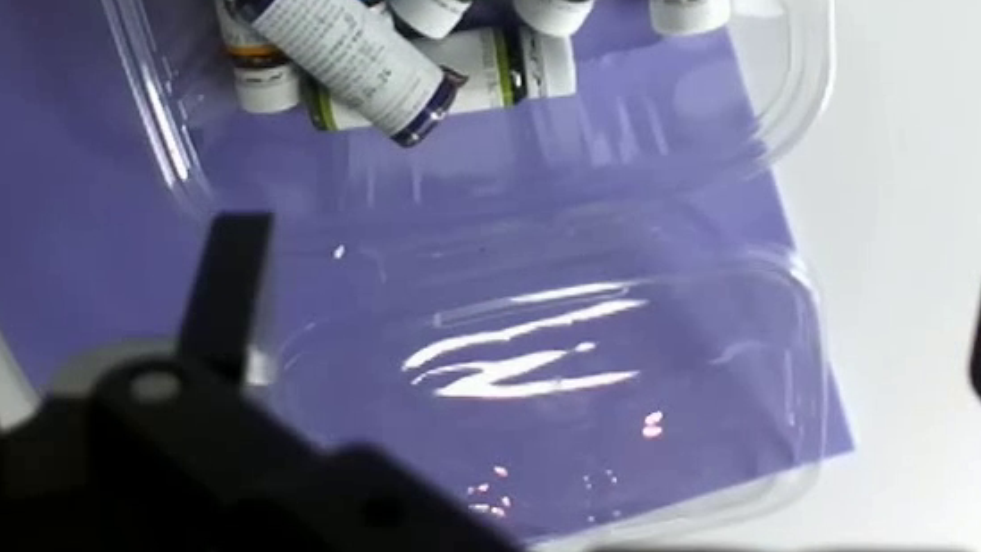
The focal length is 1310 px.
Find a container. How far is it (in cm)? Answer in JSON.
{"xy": [569, 225], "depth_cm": 42.0}
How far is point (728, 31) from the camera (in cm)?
39.3
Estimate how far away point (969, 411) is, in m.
0.449
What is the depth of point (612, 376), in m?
0.444
